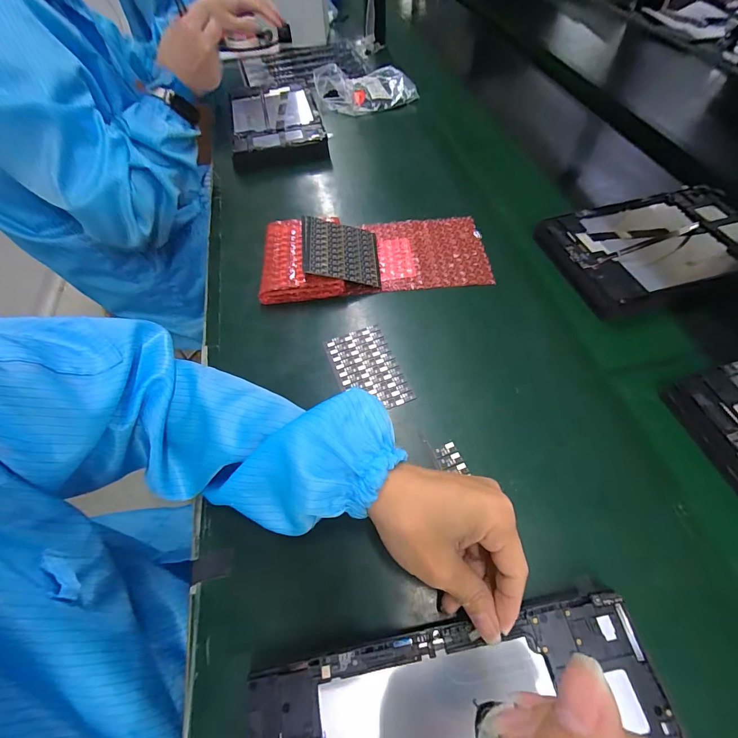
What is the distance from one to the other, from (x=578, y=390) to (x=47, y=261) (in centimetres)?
82.4

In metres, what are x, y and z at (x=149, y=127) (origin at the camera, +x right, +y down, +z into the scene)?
(-0.297, -0.327, 0.480)

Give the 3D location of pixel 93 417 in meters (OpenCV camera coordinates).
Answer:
(-0.175, 0.031, 0.225)

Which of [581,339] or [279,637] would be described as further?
[581,339]

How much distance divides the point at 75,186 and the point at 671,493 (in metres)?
0.736

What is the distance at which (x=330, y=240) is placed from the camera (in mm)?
465

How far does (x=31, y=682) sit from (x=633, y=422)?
0.465m

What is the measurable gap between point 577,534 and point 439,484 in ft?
0.456

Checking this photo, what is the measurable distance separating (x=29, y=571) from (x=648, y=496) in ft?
1.395

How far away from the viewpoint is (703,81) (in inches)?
32.37

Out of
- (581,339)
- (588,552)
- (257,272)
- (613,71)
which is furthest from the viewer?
(613,71)

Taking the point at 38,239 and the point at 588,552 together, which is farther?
the point at 38,239

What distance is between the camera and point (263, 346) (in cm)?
38.7

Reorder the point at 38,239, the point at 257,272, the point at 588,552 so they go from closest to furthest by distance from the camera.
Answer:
1. the point at 588,552
2. the point at 257,272
3. the point at 38,239

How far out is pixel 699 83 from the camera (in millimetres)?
831

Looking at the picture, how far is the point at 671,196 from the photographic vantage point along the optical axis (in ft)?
1.503

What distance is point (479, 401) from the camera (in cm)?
33.7

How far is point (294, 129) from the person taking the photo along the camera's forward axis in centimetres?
58.8

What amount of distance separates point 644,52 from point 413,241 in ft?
3.327

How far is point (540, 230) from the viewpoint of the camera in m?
0.432

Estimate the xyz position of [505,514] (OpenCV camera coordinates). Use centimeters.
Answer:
(7.9, 8.4, 20.5)

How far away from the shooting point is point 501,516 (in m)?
0.204

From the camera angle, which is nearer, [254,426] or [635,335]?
[254,426]
